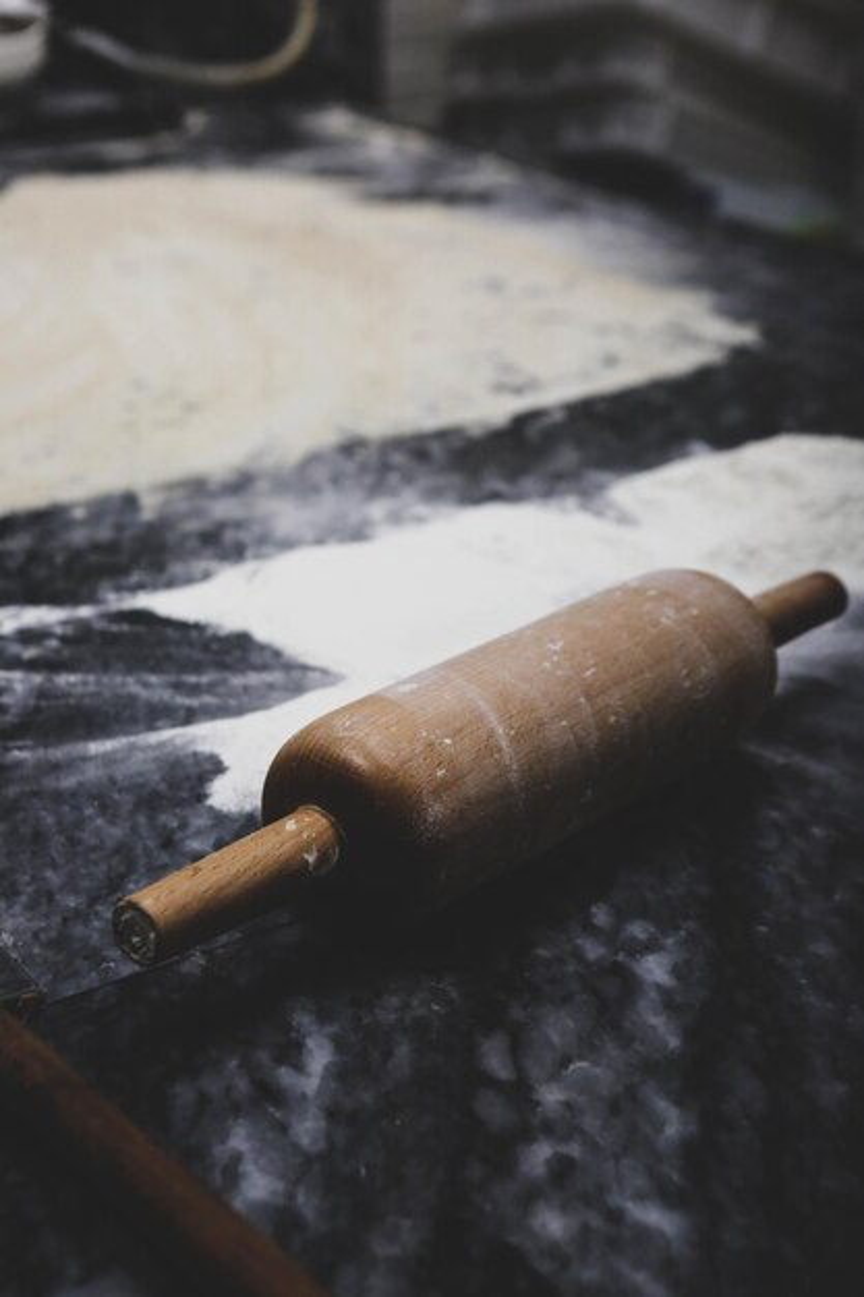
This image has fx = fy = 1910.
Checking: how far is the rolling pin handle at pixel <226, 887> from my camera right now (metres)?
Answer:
approx. 0.659 m
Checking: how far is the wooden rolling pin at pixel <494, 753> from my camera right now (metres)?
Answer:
approx. 0.705 m
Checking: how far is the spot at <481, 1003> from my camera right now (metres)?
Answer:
approx. 0.712 m
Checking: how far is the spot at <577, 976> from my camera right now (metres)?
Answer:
approx. 0.729 m
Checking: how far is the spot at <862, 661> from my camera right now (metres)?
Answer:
approx. 0.944 m
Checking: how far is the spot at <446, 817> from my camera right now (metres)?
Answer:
approx. 0.683 m
